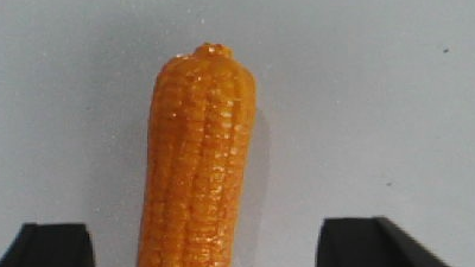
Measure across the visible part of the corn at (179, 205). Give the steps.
Physical size ≈ 3.8 cm
Opposite edges: (144, 200), (237, 215)
Size in pixels = √((237 - 144)² + (215 - 200)²) = 94 px
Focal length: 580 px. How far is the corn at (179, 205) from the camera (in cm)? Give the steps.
Depth = focal length · physical size / size in pixels = 580 · 3.8 / 94 = 23.4 cm
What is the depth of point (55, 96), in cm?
28.5
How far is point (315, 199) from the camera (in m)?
0.268
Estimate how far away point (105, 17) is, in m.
0.286
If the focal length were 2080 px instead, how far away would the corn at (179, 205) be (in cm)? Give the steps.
Depth = focal length · physical size / size in pixels = 2080 · 3.8 / 94 = 84.1 cm
